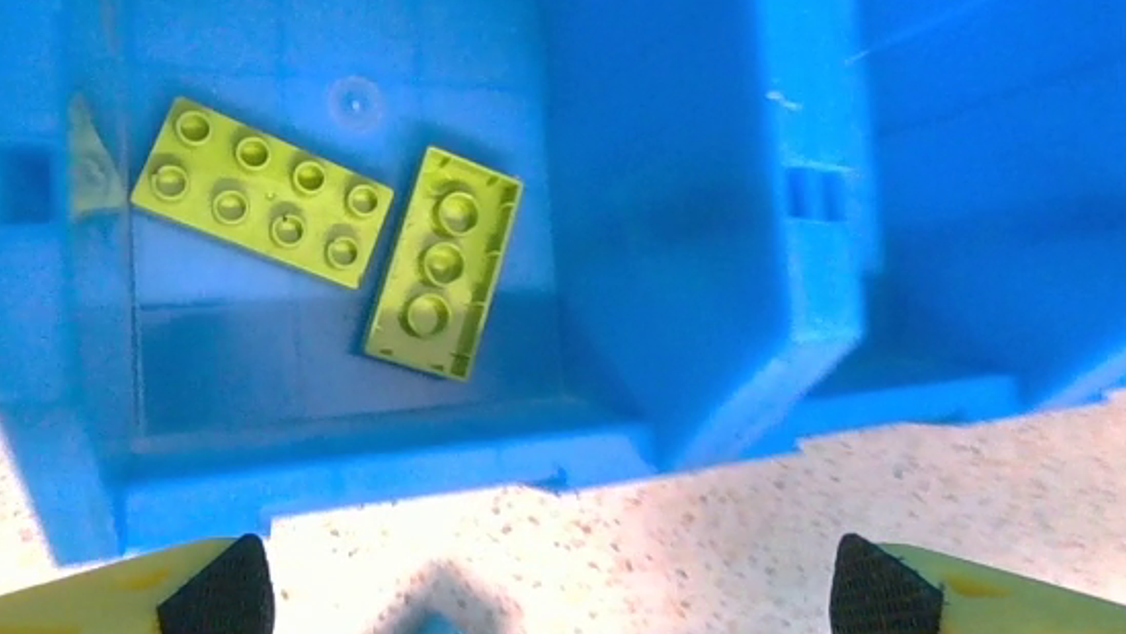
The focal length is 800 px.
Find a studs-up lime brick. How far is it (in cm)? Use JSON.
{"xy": [220, 177], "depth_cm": 21.5}
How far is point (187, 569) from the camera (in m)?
0.08
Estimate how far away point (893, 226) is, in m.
0.32
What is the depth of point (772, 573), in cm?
29.7
